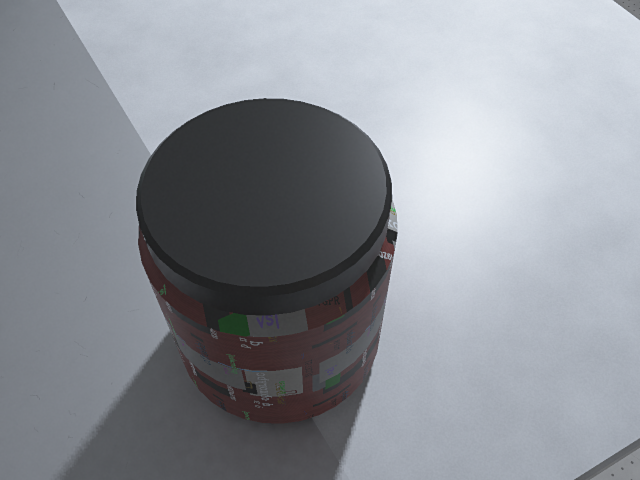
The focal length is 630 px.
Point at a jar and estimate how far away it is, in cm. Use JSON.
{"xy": [270, 254], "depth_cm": 18.2}
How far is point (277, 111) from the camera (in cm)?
21.5
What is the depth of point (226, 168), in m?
0.201
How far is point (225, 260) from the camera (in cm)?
18.0
